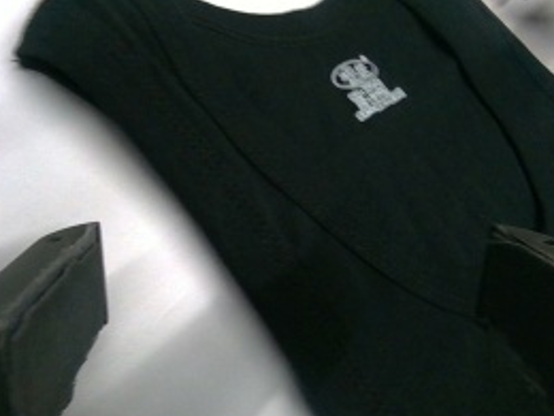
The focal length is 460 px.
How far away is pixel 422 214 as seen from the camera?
0.526ft

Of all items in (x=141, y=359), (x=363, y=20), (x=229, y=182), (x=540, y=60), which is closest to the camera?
(x=141, y=359)

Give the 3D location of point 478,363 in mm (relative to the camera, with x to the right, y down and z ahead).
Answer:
(61, 47, 143)

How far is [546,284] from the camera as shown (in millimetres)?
79

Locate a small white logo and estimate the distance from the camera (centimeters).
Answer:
[369,88], 17.7 centimeters

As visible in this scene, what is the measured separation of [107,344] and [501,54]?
215 mm

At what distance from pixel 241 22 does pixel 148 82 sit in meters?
0.047

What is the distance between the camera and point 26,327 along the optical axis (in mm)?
60

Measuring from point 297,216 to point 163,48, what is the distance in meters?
0.067

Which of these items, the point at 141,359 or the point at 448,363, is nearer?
the point at 141,359

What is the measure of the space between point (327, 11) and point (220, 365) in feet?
0.465

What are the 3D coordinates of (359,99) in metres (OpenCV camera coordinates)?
(0.030, -0.040, 0.172)

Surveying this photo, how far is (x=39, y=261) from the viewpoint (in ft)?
0.239

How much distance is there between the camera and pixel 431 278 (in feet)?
0.492

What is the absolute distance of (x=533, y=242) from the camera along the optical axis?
0.087 metres

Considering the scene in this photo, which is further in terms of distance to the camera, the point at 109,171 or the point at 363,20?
the point at 363,20

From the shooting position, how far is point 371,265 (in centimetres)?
14.2

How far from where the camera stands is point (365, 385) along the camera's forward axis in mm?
124
